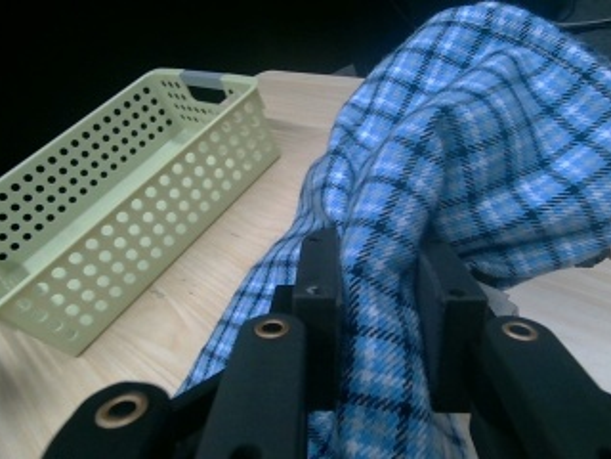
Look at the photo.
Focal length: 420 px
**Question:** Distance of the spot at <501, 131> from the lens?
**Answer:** Approx. 3.6 inches.

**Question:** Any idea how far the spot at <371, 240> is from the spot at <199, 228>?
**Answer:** Approx. 13.2 inches.

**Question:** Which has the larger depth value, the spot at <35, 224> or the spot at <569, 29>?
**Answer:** The spot at <569, 29>.

